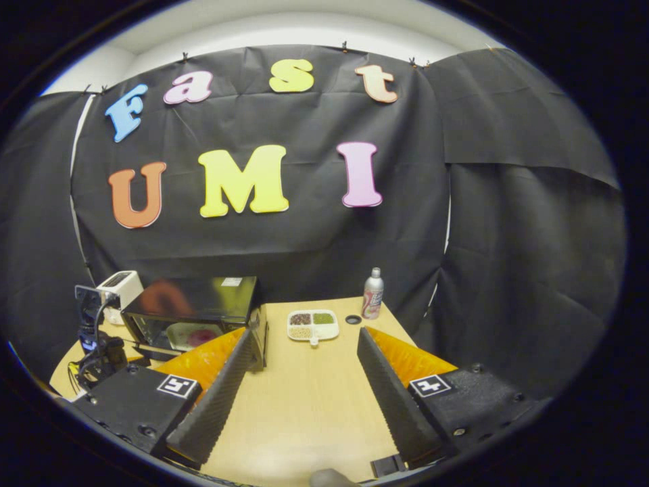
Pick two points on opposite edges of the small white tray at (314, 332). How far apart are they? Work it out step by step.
Real size ≈ 16.1 cm
Edges: (286, 328), (338, 326)
Size in the image = √((338 - 286)² + (328 - 326)²) = 52 px
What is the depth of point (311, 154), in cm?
72.5
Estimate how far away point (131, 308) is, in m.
0.398
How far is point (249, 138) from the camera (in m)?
0.695
